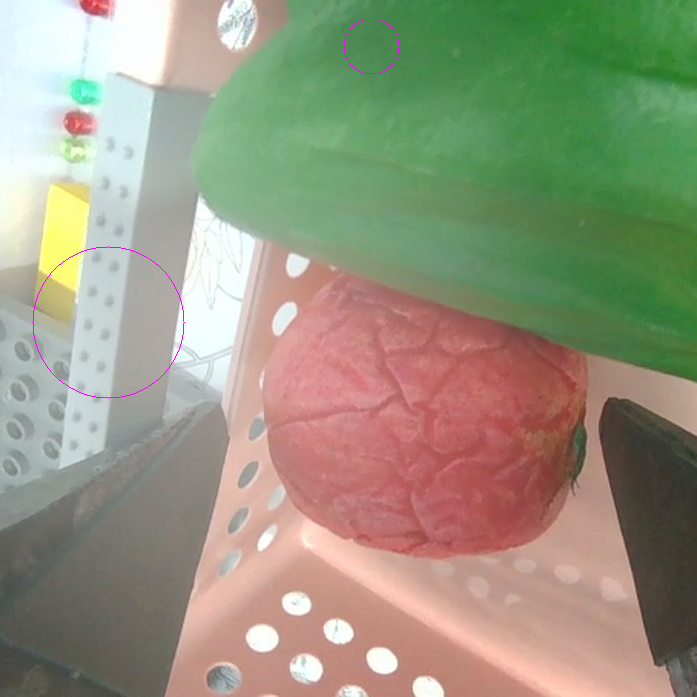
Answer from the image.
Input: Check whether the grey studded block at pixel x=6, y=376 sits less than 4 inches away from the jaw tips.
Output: No.
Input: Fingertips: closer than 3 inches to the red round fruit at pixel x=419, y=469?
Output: Yes.
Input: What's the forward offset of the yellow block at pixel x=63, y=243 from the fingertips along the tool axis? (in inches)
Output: 3.7 inches.
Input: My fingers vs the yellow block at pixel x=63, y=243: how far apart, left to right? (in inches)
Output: Left by 4.9 inches.
